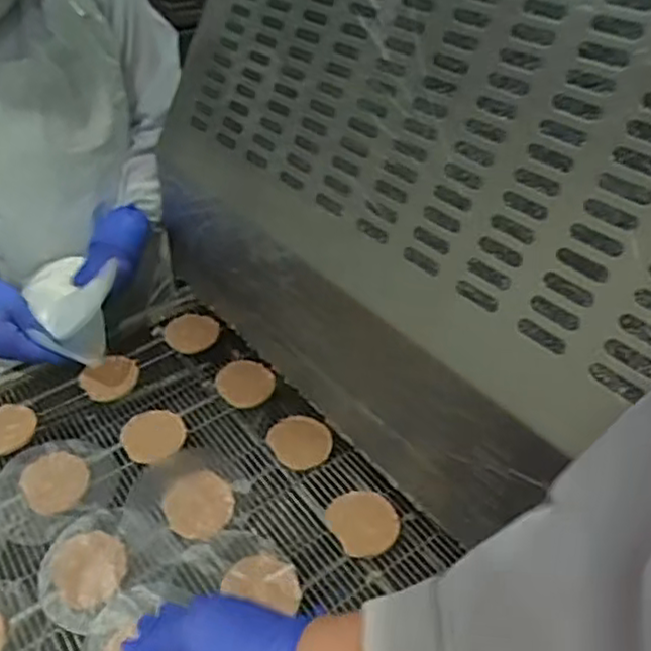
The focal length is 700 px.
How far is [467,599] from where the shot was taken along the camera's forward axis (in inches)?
14.98

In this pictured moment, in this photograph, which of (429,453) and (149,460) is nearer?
(429,453)

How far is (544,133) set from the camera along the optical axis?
48.2 cm

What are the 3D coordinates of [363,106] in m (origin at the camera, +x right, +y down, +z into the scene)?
(0.033, -0.191, 0.607)

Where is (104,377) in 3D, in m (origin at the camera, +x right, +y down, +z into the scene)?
(-0.267, 0.064, 0.845)

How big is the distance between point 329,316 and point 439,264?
0.144 metres

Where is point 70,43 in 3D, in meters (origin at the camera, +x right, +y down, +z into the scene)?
(-0.301, -0.333, 0.826)

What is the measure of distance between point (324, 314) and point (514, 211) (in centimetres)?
21.7

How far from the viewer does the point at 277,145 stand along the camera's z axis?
0.677 meters

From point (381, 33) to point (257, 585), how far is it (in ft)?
1.611

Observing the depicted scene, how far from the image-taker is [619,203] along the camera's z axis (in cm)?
44.2

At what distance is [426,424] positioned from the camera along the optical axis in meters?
0.570

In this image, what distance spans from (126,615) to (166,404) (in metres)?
0.286

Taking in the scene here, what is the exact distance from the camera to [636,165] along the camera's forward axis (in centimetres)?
44.1

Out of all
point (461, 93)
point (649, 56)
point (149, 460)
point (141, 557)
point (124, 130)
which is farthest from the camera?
point (124, 130)

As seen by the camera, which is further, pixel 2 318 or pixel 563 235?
pixel 2 318

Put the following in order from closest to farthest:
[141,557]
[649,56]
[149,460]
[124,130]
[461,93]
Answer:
[649,56]
[461,93]
[141,557]
[149,460]
[124,130]

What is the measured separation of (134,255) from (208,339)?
148 mm

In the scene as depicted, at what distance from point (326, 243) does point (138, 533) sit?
0.330 meters

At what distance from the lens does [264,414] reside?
81.0cm

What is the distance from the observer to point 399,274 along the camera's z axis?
1.840 feet

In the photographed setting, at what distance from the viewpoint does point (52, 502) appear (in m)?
0.705
